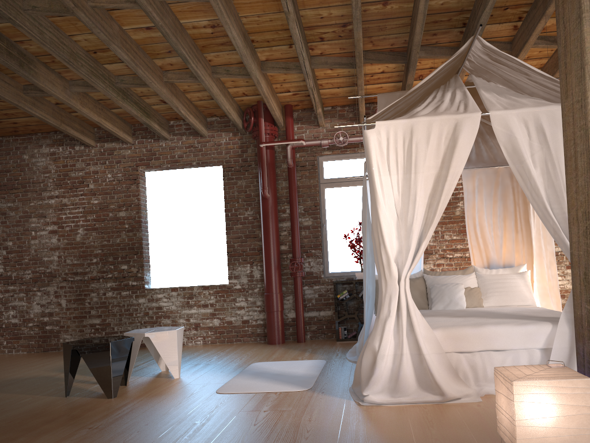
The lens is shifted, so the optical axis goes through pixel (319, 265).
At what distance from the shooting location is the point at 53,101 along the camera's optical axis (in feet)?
22.0

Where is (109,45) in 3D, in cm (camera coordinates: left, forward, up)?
(200, 482, 208)

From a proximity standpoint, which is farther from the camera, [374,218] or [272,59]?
[272,59]

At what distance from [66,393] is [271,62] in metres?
4.11

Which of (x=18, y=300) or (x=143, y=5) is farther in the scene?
(x=18, y=300)

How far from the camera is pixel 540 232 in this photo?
5.36 meters

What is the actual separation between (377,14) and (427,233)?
258cm

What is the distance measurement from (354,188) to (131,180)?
337cm

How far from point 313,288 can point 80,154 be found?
13.5 ft

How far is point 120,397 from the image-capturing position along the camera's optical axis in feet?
14.5

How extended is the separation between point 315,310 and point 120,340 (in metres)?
3.35

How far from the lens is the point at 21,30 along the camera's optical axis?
4493mm

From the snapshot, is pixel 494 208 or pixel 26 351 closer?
pixel 494 208

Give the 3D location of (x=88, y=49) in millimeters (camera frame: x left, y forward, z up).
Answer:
(2470, 5393, 2292)

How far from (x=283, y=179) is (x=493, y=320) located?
4.19 metres

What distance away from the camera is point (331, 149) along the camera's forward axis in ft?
24.3

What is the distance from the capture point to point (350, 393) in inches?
161

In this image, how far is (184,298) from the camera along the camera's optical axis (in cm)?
760

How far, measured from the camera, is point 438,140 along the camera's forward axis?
3.80m

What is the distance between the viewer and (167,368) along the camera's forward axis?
5.58m

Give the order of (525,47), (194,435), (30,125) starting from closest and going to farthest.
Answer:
(194,435) → (525,47) → (30,125)

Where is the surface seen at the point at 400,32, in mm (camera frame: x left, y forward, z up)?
(-835, 5385, 2471)

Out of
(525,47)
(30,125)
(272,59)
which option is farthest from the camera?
(30,125)
